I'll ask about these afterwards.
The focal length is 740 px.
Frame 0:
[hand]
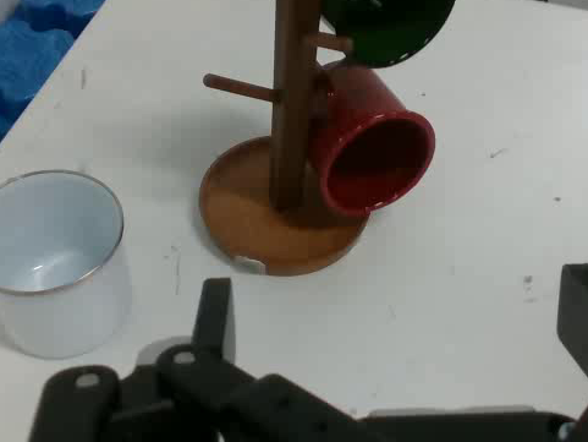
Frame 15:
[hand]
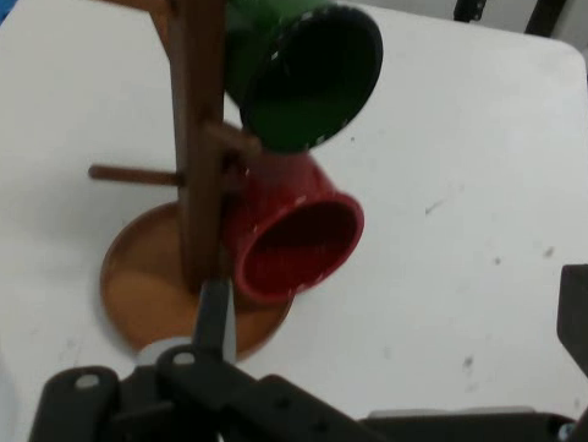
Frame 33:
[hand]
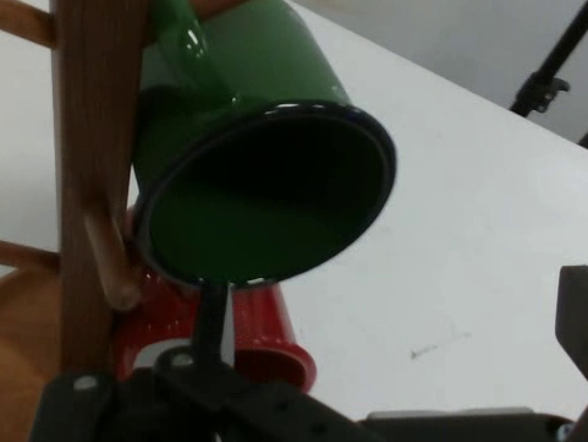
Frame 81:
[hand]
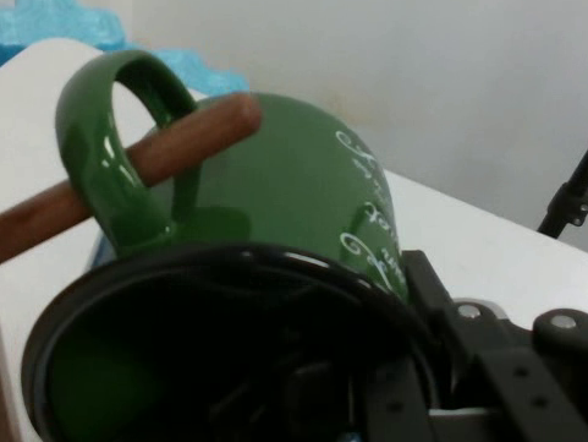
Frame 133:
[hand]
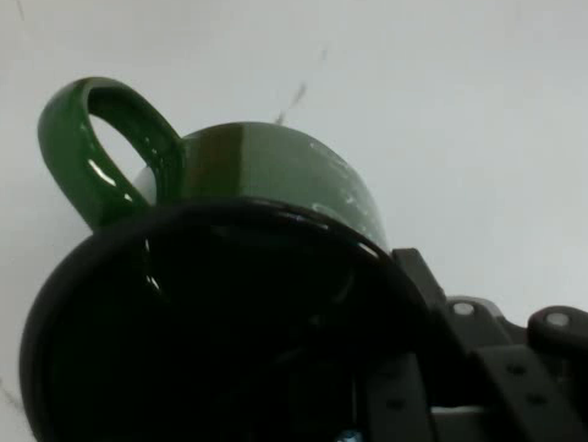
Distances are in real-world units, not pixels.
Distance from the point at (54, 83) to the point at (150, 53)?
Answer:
5.8 centimeters.
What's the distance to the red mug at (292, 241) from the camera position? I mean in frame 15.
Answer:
55.1 centimeters.
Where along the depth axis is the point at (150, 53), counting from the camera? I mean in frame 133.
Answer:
40.9 centimeters.
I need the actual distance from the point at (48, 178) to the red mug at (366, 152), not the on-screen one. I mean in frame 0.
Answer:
26.1 centimeters.
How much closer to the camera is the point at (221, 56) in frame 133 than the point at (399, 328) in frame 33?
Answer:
9.2 centimeters.
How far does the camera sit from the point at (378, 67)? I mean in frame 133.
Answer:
39.8 centimeters.
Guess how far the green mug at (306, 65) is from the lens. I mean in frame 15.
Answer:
44.2 centimeters.
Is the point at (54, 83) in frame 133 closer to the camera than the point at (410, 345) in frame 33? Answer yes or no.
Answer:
Yes.
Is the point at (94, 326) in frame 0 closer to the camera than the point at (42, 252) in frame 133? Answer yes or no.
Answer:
No.
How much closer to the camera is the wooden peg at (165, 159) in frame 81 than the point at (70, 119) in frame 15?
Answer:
52.1 centimeters.
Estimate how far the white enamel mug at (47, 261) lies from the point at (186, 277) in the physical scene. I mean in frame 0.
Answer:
11.0 centimeters.
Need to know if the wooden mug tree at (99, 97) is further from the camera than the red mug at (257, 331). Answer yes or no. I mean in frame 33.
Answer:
No.
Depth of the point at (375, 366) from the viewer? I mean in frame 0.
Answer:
56.1 centimeters.
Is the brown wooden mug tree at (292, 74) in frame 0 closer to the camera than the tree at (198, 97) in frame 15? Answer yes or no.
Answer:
No.
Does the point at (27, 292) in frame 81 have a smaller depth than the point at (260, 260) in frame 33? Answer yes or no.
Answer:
No.
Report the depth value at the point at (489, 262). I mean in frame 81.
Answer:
55.3 centimeters.
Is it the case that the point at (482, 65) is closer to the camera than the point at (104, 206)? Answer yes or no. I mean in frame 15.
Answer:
No.
